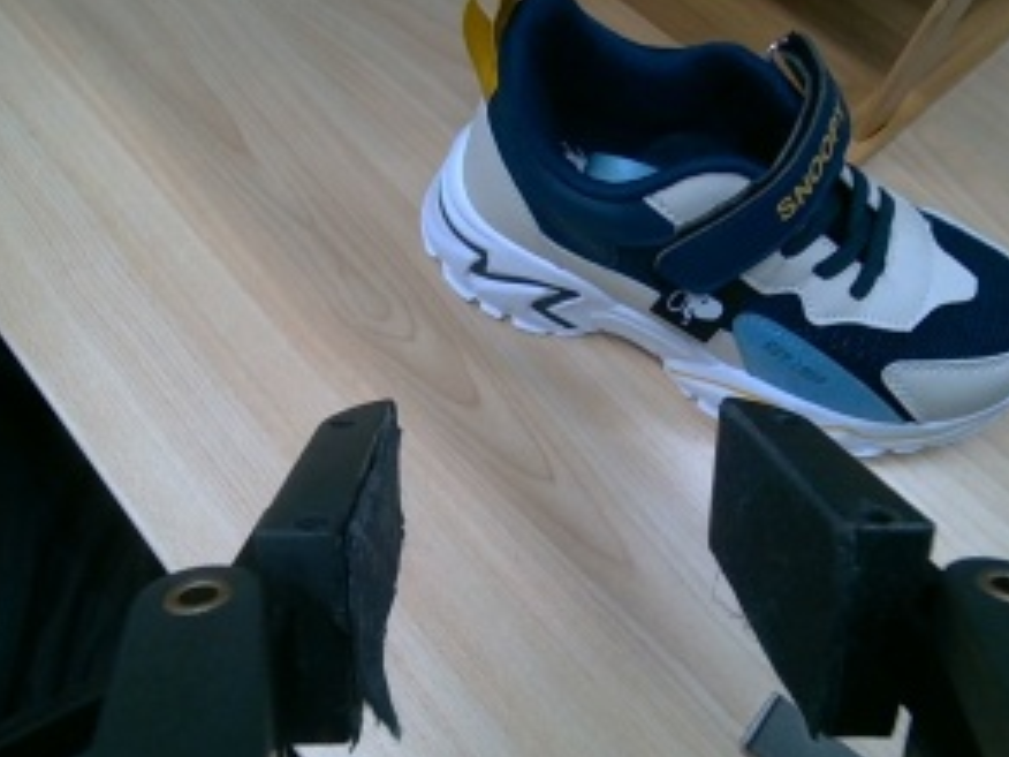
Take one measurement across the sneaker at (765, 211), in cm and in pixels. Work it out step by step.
Physical size ≈ 11.1 cm
Endpoints: (685, 392), (828, 70)
Size in the image = √((828 - 685)² + (392 - 70)²) = 352 px
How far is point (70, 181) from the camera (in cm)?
31.5
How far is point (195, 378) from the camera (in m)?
0.279
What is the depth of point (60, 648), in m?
0.304
